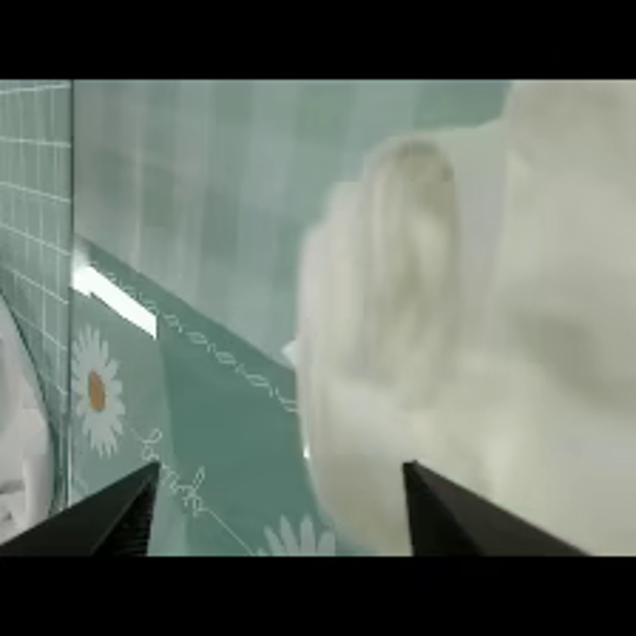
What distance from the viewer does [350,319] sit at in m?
0.313

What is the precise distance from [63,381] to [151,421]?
195mm

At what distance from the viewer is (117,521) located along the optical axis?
15.4 cm

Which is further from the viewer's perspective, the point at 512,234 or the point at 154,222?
the point at 154,222

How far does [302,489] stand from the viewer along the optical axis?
1.195 feet

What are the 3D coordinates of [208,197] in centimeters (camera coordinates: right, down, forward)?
(-4.1, -9.5, 39.6)

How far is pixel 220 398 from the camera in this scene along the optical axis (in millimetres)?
422

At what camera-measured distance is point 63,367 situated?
65.7cm

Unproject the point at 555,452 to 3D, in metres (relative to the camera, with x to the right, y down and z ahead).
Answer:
(0.101, 0.036, 0.236)

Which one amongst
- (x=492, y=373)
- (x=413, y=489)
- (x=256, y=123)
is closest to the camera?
(x=413, y=489)

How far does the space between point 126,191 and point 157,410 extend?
16.7cm

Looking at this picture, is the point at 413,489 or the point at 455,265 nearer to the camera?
the point at 413,489

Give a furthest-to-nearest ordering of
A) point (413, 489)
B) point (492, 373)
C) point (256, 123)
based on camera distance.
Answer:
point (256, 123) → point (492, 373) → point (413, 489)

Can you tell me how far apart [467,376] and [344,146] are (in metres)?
0.119

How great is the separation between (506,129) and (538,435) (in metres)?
0.112

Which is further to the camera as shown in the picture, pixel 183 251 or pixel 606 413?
pixel 183 251

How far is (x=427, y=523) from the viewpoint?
17.4cm

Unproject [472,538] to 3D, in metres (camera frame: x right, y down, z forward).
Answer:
(0.044, 0.041, 0.145)

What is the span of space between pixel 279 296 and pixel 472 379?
0.422ft

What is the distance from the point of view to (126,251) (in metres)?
0.502

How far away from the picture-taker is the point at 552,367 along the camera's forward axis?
232mm

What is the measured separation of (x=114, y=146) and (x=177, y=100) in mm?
101

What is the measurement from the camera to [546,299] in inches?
9.05
